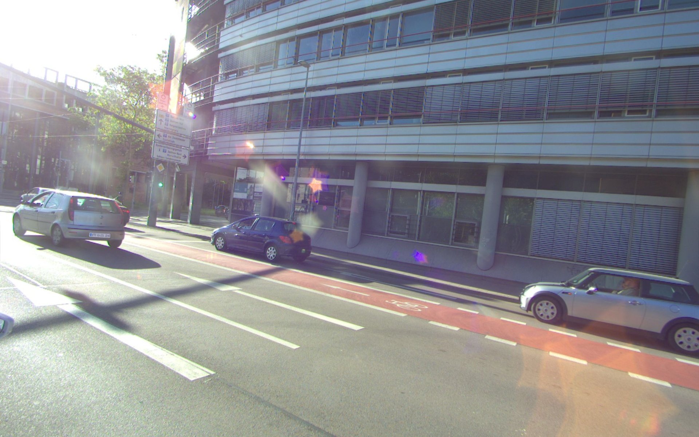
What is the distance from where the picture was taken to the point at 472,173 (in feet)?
49.1

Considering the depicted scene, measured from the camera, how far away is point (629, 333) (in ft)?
24.6

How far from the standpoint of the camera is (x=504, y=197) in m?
14.3

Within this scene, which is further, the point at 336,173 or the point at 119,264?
the point at 336,173

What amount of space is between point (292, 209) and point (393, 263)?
7.18 meters

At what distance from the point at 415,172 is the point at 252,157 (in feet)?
31.3

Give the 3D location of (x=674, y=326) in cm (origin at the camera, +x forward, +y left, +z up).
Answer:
(712, -642, -187)

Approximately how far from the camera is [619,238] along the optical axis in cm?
1236

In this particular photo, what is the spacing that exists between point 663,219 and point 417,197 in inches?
340

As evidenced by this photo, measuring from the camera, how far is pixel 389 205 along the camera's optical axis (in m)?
16.6

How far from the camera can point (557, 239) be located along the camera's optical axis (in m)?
13.2

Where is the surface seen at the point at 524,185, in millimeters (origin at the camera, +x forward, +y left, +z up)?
(14008, -6776, 1584)

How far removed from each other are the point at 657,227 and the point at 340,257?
11.5 metres

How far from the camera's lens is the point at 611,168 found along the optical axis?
12285 mm

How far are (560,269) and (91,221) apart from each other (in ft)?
48.7

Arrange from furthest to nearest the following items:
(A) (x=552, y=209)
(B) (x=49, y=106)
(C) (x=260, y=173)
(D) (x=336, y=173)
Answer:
(B) (x=49, y=106) → (C) (x=260, y=173) → (D) (x=336, y=173) → (A) (x=552, y=209)

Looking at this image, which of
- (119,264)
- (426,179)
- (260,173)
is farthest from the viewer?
(260,173)

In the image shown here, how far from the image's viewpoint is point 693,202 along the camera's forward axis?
435 inches

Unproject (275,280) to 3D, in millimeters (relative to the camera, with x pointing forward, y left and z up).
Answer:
(8949, 1886, -1264)

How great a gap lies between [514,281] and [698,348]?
6.30 metres

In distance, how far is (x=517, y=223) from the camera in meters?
14.2

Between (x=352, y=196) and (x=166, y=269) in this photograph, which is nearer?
(x=166, y=269)

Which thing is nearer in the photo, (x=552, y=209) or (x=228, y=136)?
(x=552, y=209)
